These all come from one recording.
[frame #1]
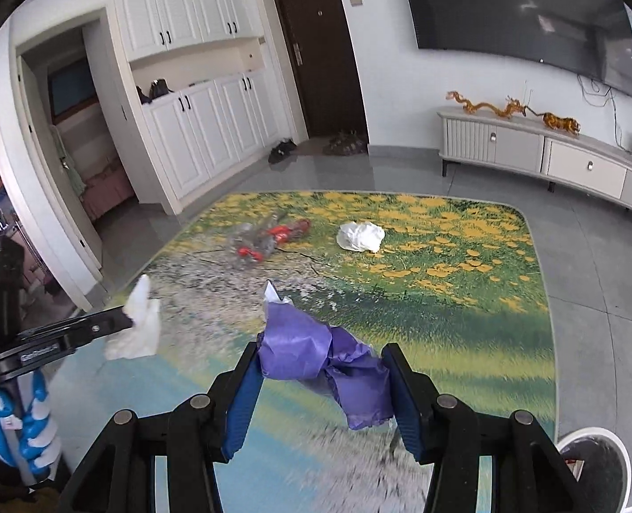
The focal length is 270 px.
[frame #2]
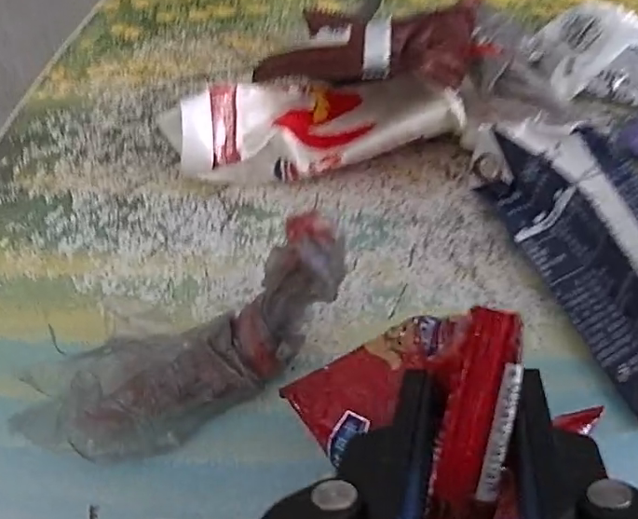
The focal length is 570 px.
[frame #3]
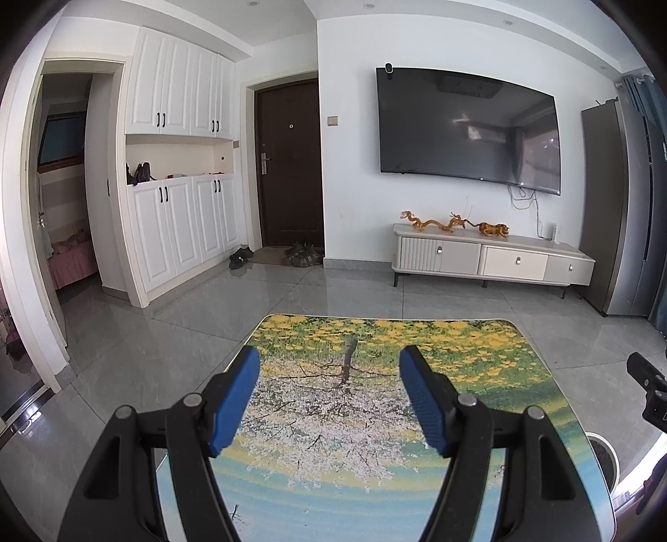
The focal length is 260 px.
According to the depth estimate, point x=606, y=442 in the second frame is 6.4 inches from the camera.
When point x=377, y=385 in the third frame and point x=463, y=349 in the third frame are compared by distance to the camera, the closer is point x=377, y=385 in the third frame.
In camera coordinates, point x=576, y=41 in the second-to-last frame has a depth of 10.0 inches.
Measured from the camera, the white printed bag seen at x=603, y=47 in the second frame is 9.5 inches away.
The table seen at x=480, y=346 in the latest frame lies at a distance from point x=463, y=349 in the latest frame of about 1.6 inches.
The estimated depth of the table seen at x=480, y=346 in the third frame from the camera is 16.9 inches.
